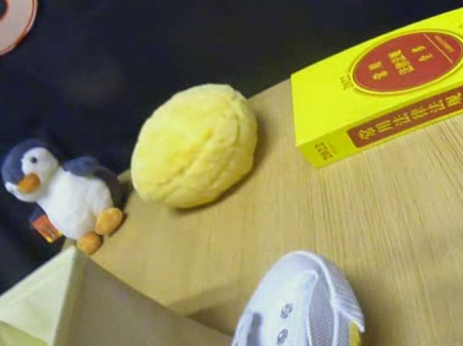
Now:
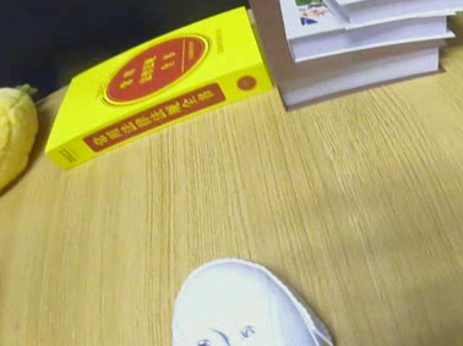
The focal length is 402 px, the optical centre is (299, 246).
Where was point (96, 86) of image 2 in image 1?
[335, 79]
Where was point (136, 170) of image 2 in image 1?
[424, 164]
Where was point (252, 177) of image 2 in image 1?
out of view
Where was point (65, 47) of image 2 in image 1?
[254, 50]
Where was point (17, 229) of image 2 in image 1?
[259, 233]
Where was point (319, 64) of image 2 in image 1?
out of view
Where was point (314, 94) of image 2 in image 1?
out of view
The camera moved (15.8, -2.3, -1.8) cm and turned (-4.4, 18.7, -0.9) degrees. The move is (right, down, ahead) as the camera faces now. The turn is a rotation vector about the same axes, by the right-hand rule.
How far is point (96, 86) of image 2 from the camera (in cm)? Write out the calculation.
Match in image 1: (335, 79)
Lens distortion: too large to triangulate
Depth by eye ≈ 40.8 cm
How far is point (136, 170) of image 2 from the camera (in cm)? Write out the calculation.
Match in image 1: (424, 164)
Lens distortion: too large to triangulate
Depth by eye ≈ 35.5 cm
